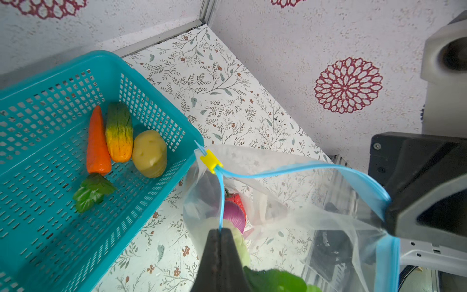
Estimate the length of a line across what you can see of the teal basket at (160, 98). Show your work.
Real span ≈ 33.7 cm
Opposite edges: (101, 50), (101, 278)
Apparent span = 278 - 50 = 228 px
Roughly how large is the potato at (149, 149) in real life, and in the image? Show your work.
Real span ≈ 9.1 cm
Opposite edges: (149, 130), (149, 177)
Apparent span = 177 - 130 = 47 px
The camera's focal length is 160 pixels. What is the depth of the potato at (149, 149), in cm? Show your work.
Depth = focal length · real span / apparent span = 160 · 9.1 / 47 = 31.0 cm
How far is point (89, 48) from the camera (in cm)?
40.4
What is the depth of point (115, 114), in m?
0.335
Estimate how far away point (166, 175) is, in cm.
32.8
